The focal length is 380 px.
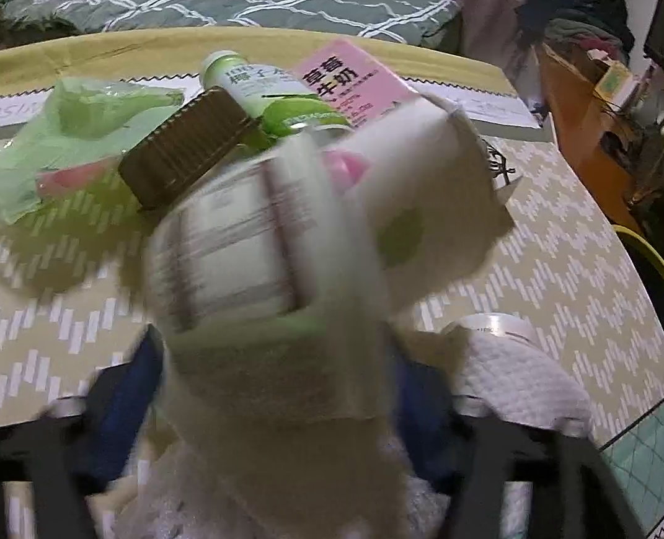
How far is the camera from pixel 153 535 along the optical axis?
0.332 feet

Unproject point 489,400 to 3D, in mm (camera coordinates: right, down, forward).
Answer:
(54, 44, 115)

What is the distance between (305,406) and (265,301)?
32mm

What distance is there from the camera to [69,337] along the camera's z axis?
13.9 centimetres

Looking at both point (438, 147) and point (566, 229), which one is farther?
point (566, 229)

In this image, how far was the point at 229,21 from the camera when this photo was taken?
0.768 meters

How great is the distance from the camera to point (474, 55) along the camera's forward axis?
244.0cm

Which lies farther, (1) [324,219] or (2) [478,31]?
(2) [478,31]

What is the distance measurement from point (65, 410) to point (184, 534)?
0.074 metres

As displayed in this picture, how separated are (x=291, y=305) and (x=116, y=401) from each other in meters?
0.044

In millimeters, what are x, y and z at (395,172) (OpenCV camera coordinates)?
(18, -26, 100)

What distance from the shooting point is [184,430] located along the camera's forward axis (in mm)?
110

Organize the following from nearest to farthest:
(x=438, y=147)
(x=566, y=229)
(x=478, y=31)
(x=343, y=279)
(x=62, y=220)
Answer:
(x=343, y=279)
(x=438, y=147)
(x=62, y=220)
(x=566, y=229)
(x=478, y=31)

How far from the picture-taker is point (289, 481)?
10.8 centimetres

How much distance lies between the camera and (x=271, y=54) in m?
0.311

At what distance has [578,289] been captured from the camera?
234mm

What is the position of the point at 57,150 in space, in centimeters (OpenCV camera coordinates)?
(-17.1, -7.4, 18.7)

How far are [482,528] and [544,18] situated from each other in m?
2.528

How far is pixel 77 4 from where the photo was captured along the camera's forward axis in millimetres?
805

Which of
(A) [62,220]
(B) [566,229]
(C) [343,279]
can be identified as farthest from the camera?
(B) [566,229]

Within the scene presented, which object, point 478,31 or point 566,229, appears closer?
point 566,229

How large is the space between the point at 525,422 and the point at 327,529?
7.3 cm

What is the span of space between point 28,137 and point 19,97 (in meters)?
0.094
